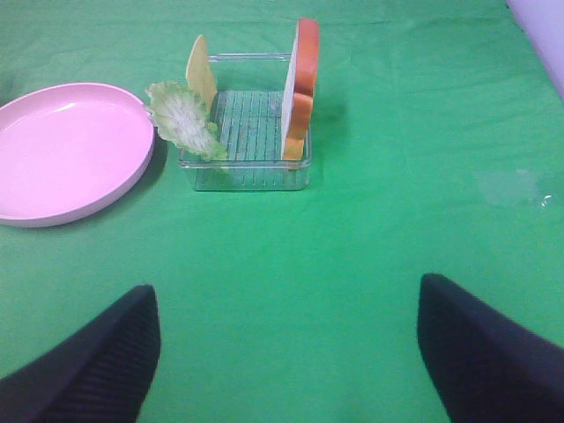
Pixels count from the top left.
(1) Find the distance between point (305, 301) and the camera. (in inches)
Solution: 14.9 inches
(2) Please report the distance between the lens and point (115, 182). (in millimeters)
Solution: 467 millimeters
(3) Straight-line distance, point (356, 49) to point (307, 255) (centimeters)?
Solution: 34.9 centimeters
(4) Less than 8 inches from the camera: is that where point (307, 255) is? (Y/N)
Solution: N
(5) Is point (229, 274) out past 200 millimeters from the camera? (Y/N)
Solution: Y
